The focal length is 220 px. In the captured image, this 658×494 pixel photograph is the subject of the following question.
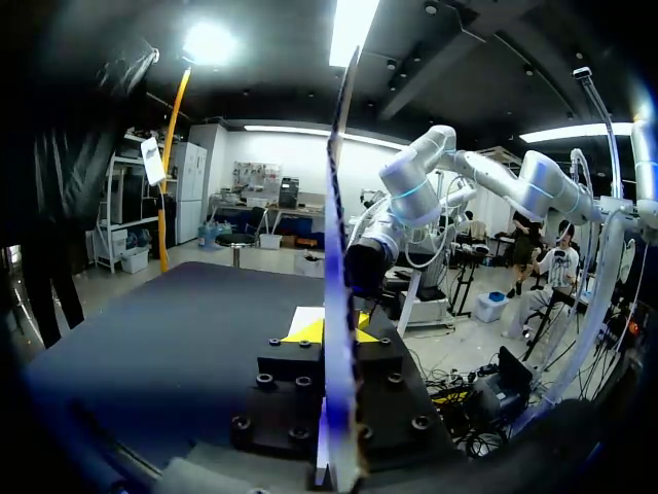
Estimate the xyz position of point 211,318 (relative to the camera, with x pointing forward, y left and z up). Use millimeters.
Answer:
(385, 249, -161)

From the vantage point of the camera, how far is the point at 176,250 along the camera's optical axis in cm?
301.8

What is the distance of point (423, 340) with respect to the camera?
157.6 cm

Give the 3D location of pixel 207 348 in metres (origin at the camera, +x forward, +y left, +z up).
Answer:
(0.295, 0.211, -0.183)

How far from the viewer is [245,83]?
3.19m

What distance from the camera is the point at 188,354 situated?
0.871 ft

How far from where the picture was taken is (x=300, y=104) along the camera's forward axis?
4157mm

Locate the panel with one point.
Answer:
[339,206]

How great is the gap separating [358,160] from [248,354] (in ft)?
15.93

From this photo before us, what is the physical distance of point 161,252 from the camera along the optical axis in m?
0.86

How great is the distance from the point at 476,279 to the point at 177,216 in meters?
5.71

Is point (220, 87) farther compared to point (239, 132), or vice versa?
point (239, 132)

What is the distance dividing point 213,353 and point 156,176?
91.1 centimetres

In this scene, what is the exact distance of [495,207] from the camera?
183.55 inches

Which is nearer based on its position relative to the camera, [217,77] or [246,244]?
[246,244]

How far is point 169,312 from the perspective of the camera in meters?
0.36

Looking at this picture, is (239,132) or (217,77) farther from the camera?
(239,132)

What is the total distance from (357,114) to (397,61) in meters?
1.99
